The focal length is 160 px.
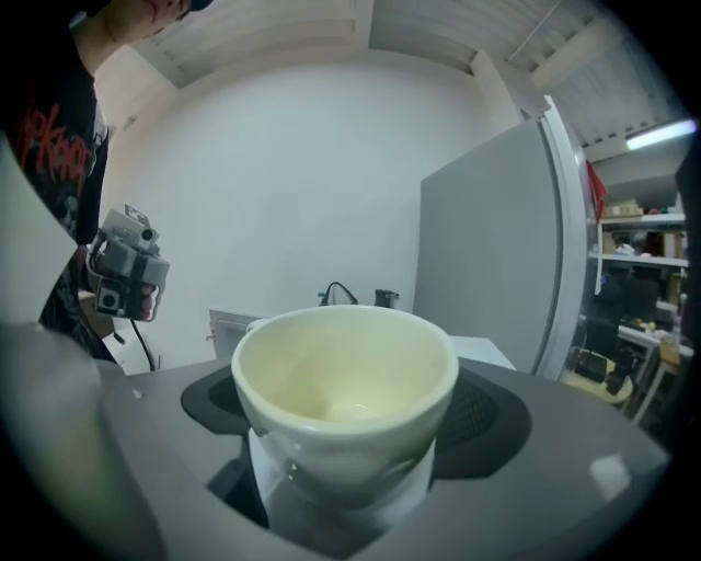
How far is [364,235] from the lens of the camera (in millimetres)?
767

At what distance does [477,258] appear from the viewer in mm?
392

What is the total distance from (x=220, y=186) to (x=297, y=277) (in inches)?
27.59

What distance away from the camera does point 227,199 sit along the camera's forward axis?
2.424 ft

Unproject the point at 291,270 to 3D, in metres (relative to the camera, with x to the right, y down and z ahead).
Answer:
(-0.282, -0.023, 0.779)

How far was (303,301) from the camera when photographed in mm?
793

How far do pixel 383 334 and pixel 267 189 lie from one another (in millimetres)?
908

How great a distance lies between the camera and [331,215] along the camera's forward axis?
0.758 m

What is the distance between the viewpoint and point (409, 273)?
785 mm

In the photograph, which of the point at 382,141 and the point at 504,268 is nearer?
the point at 504,268

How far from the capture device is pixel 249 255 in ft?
2.527

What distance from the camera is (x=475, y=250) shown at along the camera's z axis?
1.292 feet

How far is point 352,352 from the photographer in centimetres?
11.0

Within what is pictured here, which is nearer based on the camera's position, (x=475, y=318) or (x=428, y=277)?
(x=475, y=318)

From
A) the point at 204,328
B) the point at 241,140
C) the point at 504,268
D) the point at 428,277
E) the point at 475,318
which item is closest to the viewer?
the point at 504,268

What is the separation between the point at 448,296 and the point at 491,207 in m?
0.299

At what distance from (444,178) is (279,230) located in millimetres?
741

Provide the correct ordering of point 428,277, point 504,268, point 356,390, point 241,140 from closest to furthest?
point 356,390 → point 504,268 → point 428,277 → point 241,140

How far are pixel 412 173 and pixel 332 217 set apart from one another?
470mm

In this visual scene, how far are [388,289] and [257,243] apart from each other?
2.259ft

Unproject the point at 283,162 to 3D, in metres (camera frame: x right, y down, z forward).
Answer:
(-0.345, -0.580, 0.727)

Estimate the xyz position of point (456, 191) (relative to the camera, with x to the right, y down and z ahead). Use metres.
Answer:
(0.345, -0.272, 0.450)

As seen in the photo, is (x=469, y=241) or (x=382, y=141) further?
(x=382, y=141)
